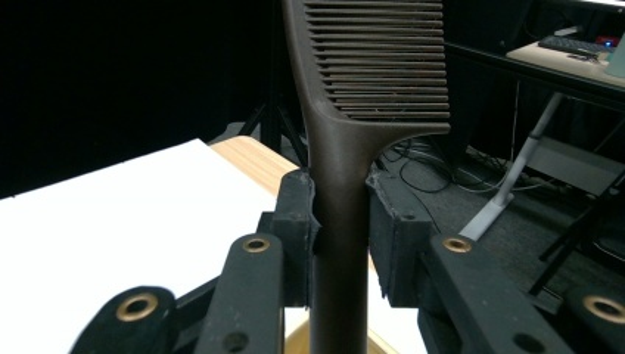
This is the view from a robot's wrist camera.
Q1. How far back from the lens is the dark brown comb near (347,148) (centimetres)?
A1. 9.1 centimetres

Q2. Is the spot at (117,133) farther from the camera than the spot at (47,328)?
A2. yes

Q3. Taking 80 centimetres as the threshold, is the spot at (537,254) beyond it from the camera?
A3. yes

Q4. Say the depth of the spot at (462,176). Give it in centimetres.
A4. 173.0 centimetres

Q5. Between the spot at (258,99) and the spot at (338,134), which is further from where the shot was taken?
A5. the spot at (258,99)

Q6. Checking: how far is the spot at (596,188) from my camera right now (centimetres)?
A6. 121.5 centimetres

